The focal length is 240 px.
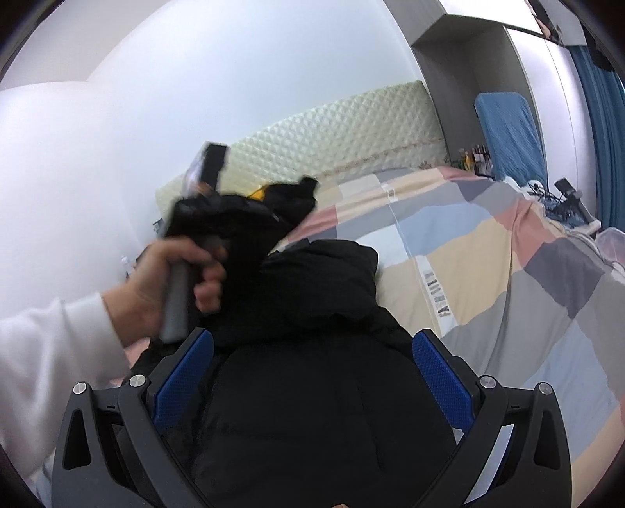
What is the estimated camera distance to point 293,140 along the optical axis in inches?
43.60

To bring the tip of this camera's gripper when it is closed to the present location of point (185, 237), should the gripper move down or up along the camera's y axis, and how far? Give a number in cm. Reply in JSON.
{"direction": "up", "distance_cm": 5.8}

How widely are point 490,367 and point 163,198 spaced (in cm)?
165.5

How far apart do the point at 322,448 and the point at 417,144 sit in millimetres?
1273

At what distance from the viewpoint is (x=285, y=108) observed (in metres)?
1.090

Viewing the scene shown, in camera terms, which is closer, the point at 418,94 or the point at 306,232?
the point at 306,232

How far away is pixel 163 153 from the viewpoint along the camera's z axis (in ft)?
4.050

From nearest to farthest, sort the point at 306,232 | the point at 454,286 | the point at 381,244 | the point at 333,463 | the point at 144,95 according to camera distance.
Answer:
the point at 333,463
the point at 454,286
the point at 381,244
the point at 306,232
the point at 144,95

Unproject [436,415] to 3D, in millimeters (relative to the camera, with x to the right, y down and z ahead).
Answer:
(115, 142, 162)

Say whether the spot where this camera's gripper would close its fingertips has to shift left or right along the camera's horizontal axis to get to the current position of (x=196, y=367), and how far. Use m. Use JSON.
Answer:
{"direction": "left", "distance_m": 0.052}

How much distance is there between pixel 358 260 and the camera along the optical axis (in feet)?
1.322

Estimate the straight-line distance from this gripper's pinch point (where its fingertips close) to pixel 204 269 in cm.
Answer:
14.5

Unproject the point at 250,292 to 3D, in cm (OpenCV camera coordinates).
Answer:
(-9.5, 5.1, 36.9)

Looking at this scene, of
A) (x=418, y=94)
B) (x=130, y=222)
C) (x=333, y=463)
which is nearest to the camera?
(x=333, y=463)

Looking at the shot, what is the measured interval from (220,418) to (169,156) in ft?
5.072

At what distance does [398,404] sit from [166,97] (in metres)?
1.787

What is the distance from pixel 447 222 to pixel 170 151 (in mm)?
1544

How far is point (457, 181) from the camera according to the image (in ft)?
2.290

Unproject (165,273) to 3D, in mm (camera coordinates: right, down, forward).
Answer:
(-137, 12, 197)

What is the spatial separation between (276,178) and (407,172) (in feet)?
2.139

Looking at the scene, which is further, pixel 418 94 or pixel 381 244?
pixel 418 94

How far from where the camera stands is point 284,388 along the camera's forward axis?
254mm

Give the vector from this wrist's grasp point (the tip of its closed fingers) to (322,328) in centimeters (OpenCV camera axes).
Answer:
(1.6, 5.9, 19.8)

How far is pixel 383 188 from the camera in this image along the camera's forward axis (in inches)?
33.24

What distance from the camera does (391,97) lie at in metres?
0.953

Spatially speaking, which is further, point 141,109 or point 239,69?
point 141,109

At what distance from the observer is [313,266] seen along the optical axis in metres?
0.383
